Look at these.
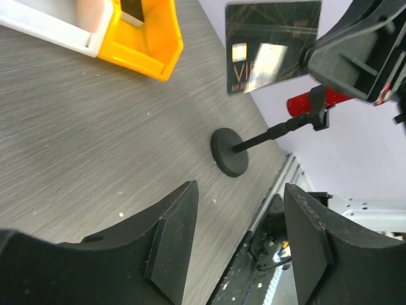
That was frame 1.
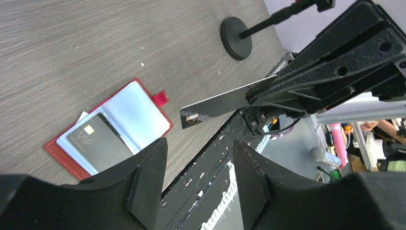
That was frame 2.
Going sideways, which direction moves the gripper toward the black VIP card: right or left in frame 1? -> Right
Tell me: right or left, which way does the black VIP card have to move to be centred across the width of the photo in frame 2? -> Right
